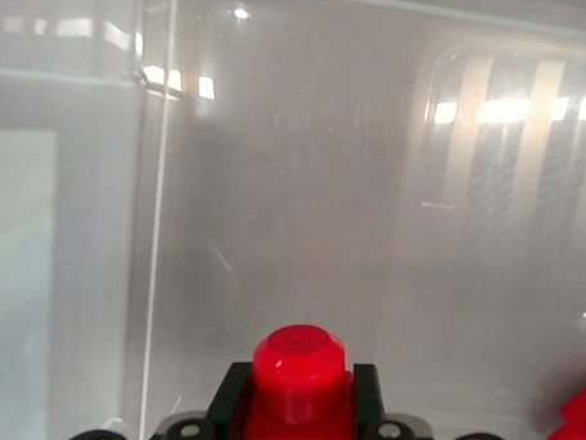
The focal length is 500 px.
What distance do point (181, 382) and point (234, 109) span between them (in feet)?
0.517

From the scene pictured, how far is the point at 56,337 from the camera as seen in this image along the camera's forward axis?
0.292m

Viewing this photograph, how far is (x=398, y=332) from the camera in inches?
10.99

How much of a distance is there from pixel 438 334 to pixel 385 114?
12.7 centimetres

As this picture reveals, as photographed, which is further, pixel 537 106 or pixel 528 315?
pixel 528 315

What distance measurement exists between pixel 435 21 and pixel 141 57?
14.8 cm

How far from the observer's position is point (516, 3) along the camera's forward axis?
23.9cm

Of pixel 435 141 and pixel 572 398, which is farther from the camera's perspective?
pixel 572 398

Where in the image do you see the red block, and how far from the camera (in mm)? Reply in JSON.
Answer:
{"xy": [300, 385], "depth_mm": 129}

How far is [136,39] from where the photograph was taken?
0.837ft

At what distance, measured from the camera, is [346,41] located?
24.9cm

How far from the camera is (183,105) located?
0.852 ft

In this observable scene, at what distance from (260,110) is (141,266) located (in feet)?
0.350

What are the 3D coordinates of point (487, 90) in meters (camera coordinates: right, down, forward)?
(0.100, -0.066, 0.250)

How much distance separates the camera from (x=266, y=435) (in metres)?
0.132

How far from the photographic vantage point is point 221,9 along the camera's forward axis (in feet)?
0.817

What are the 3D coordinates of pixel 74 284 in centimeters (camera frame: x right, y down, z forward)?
(-12.0, 3.6, 28.6)
